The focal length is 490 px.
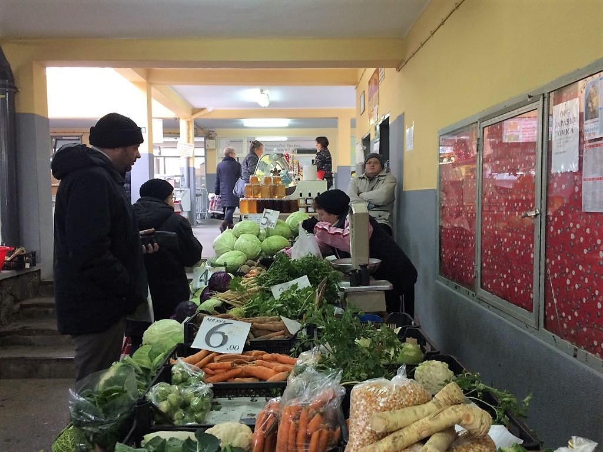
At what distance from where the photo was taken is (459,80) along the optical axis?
145 inches

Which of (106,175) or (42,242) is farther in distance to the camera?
(42,242)

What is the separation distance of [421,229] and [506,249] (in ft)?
6.45

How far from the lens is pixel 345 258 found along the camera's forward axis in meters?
3.85

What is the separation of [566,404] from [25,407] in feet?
12.1

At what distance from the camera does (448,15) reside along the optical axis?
3828mm

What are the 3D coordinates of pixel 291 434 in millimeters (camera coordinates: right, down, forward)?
(-27, 553, 1298)

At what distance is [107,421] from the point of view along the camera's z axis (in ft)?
5.00

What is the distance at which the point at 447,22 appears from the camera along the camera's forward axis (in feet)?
12.8

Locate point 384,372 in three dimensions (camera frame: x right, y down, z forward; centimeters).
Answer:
(26, 46, 153)

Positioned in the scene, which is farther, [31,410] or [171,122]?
[171,122]

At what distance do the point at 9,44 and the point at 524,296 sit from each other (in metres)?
5.57

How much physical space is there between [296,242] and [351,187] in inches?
109

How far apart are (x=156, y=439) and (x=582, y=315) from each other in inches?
71.7

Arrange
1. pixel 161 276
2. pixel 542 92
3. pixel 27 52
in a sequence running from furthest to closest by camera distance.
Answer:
pixel 27 52, pixel 161 276, pixel 542 92

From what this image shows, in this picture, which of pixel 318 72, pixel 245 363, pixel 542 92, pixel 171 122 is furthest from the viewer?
pixel 171 122

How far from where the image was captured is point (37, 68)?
5391 millimetres

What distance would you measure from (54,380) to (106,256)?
2.84 metres

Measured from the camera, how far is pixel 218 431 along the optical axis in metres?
1.37

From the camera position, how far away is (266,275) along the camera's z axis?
3.12m

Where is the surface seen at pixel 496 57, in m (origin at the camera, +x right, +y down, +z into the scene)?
(1.20, -1.04, 3.01)

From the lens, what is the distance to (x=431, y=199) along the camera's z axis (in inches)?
177

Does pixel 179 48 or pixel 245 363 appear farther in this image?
pixel 179 48
